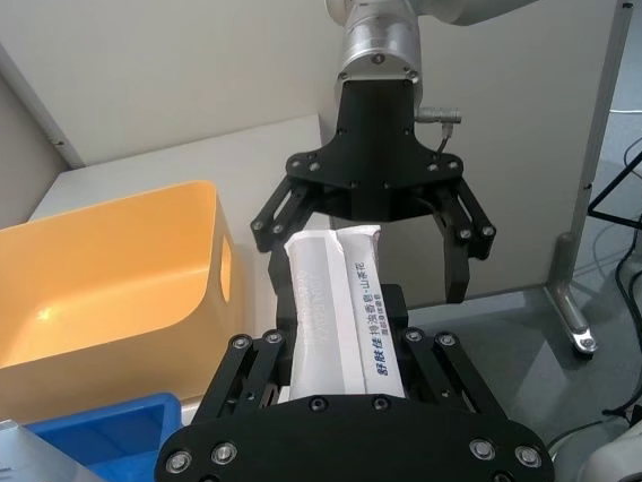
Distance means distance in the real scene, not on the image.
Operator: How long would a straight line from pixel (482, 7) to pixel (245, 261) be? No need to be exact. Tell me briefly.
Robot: roughly 36 centimetres
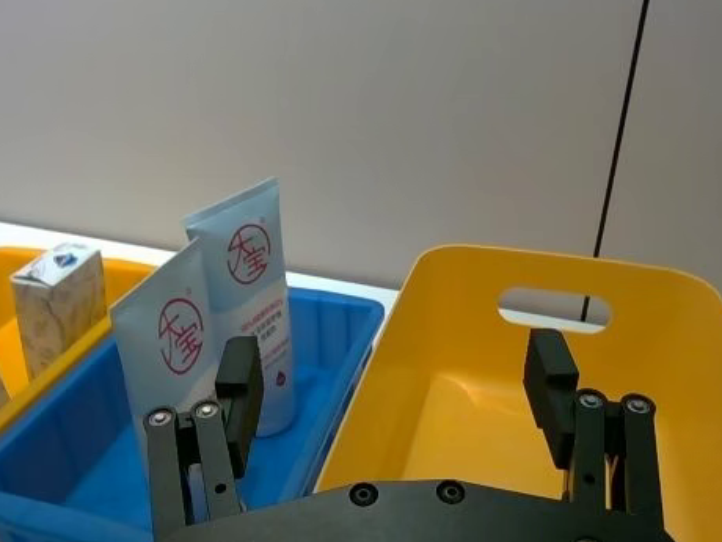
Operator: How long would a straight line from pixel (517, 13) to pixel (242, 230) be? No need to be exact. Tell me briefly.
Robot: roughly 25 centimetres
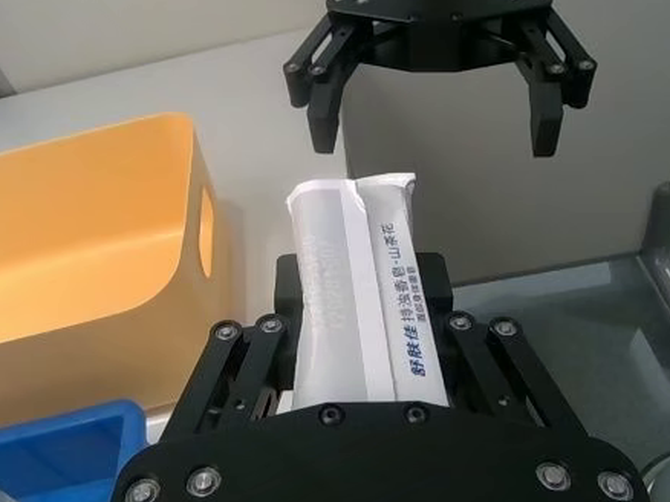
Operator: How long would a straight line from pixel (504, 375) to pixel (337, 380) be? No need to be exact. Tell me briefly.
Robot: roughly 4 centimetres
